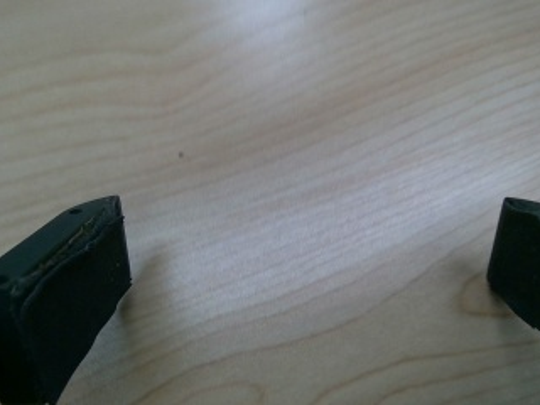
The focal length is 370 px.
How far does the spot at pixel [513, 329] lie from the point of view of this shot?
Around 8.9 cm.
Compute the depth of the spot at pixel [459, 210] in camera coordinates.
Maybe 10.3 cm.
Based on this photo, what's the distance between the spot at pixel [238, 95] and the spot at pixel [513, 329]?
Somewhere around 10.4 cm.
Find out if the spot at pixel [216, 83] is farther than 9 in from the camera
No.
